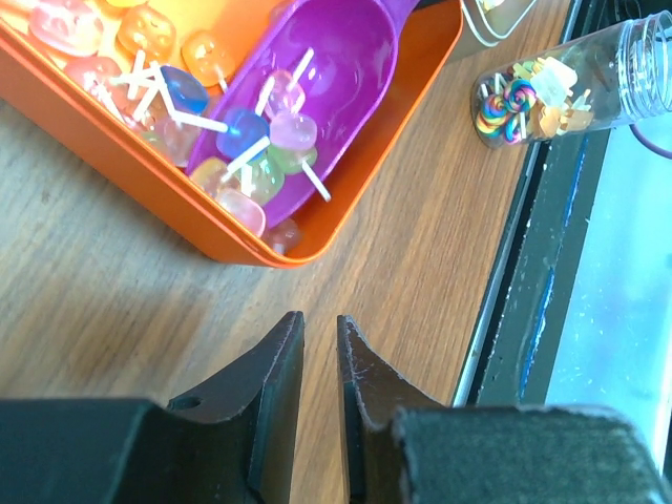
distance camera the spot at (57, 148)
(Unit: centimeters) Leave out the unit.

15.4

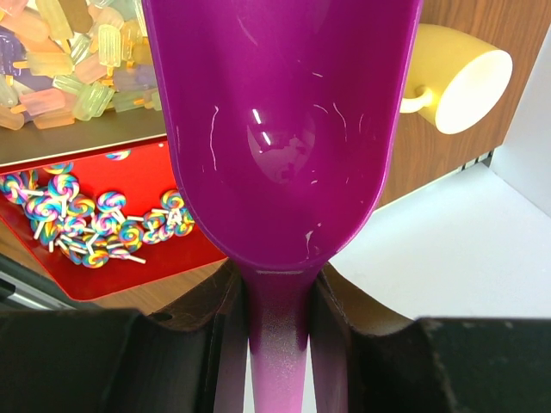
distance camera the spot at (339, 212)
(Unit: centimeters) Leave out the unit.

9.1

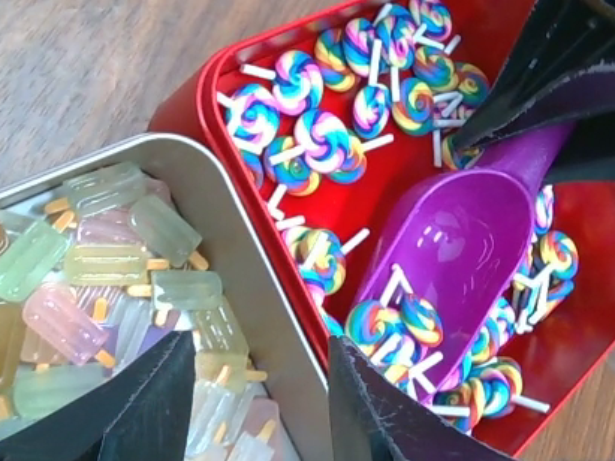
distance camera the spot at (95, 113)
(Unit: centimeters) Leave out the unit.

21.3

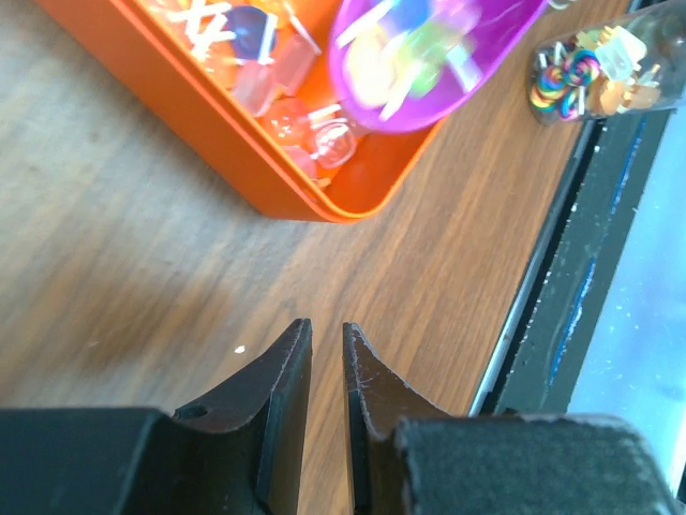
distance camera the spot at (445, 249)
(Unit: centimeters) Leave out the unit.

27.7

